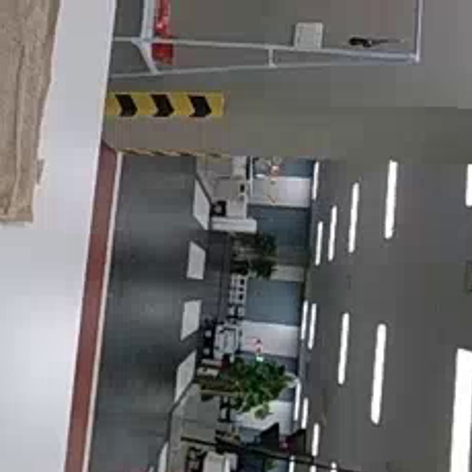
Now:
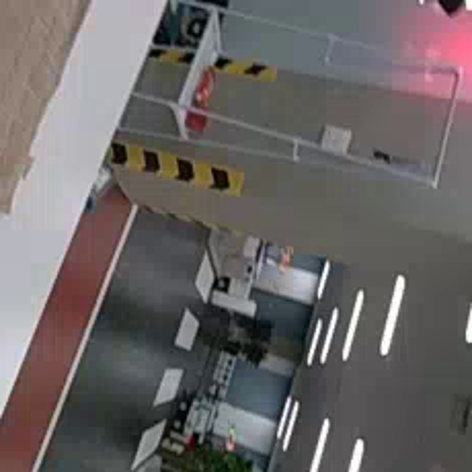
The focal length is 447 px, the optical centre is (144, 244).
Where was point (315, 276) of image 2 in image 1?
[306, 179]
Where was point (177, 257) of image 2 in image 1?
[170, 193]
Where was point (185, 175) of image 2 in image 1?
[164, 110]
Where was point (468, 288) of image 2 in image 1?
[466, 154]
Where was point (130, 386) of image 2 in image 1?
[155, 327]
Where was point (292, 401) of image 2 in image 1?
[309, 303]
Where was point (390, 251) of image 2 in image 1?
[385, 136]
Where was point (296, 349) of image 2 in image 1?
[302, 254]
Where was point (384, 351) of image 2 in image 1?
[388, 235]
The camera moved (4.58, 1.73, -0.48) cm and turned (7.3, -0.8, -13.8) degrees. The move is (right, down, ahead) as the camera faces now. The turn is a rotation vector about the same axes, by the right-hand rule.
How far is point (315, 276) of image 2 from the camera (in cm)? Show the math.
In image 1: (306, 179)
Lens distortion: small
Without the rotation = (306, 179) rotated by (-7.3, 0.8, 13.8) degrees = (316, 277)
Parallax in x = 316 - 315 = 1 px, too small to triangulate
Depth by eye ≈ 1328.0 cm
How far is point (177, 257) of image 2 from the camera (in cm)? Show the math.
In image 1: (170, 193)
Lens distortion: small
Without the rotation = (170, 193) rotated by (-7.3, 0.8, 13.8) degrees = (181, 258)
Parallax in x = 181 - 177 = 4 px, too small to triangulate
Depth by eye ≈ 515.4 cm
